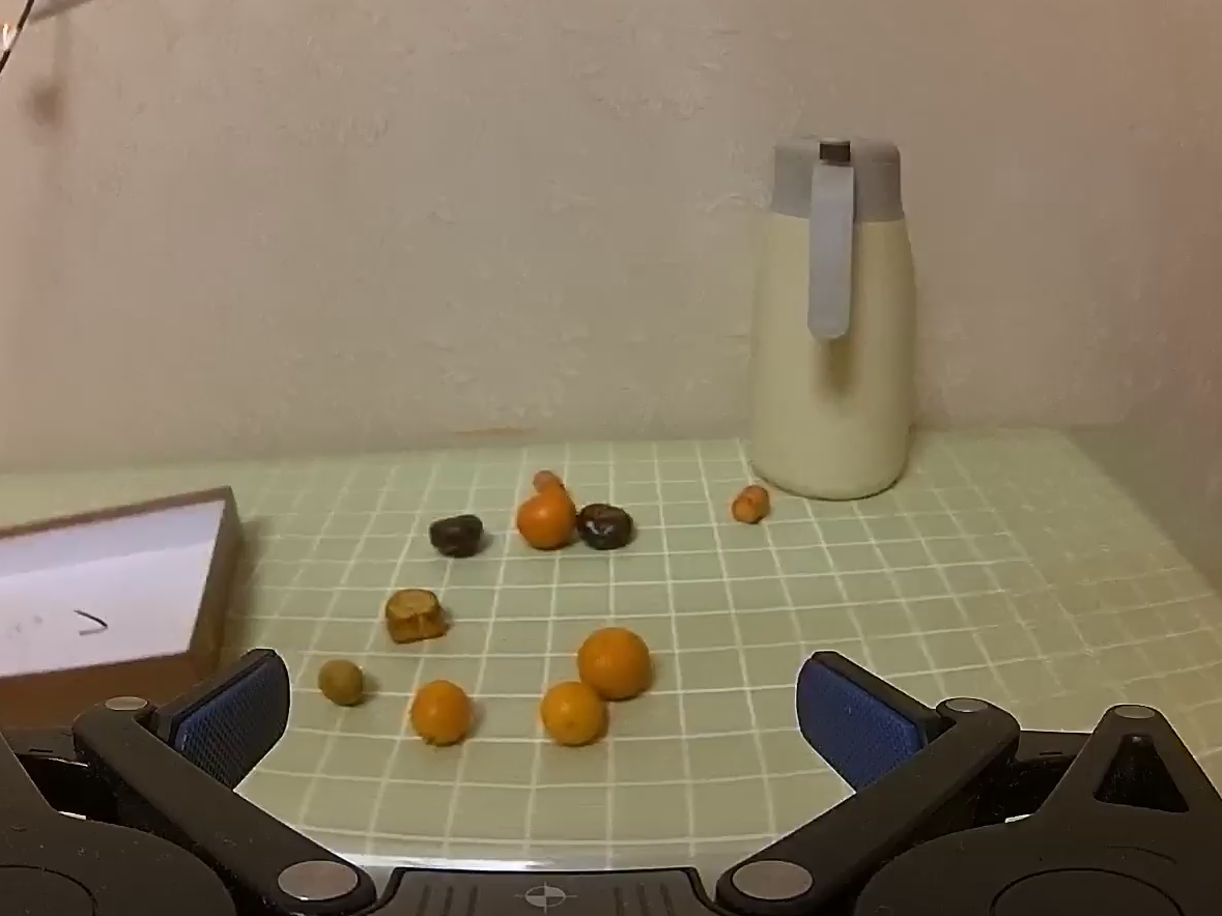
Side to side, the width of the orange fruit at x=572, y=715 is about 3.3 cm.
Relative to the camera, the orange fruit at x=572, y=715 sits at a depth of 36.9 cm.
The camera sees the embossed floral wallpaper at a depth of 60.4 cm.
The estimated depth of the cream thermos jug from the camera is 45.0 cm.
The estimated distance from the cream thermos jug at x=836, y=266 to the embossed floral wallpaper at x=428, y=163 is 34.1 cm.
